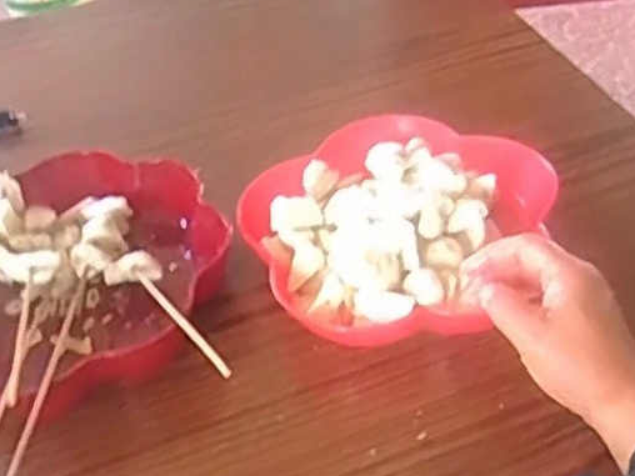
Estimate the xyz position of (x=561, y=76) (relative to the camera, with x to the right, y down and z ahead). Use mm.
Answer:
(208, -138, 694)

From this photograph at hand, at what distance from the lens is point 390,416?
1.552 feet

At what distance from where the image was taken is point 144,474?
46.7cm

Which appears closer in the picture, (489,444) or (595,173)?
(489,444)

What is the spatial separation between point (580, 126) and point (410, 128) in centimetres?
13.9

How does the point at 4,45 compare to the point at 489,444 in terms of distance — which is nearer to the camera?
the point at 489,444

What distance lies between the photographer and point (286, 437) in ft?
1.546

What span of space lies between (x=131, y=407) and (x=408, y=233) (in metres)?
0.193

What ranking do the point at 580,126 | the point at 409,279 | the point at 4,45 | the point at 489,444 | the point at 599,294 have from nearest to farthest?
1. the point at 599,294
2. the point at 489,444
3. the point at 409,279
4. the point at 580,126
5. the point at 4,45

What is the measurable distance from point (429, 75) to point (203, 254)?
30.0 centimetres

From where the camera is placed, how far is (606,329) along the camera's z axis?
1.298 ft

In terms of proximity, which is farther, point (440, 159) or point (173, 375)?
point (440, 159)

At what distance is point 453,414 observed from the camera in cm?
46.8

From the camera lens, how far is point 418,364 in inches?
19.75

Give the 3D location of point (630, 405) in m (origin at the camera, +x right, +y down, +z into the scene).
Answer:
(0.147, 0.079, 0.378)

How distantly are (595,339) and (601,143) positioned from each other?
270 millimetres

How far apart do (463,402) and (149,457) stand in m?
0.176

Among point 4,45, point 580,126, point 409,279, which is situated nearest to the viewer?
point 409,279

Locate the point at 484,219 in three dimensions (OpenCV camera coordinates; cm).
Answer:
(10.9, -1.2, 53.6)

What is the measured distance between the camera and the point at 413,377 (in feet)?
1.622

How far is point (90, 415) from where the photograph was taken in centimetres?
51.2

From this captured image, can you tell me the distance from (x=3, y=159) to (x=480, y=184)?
389mm

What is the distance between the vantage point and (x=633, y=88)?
6.571 feet
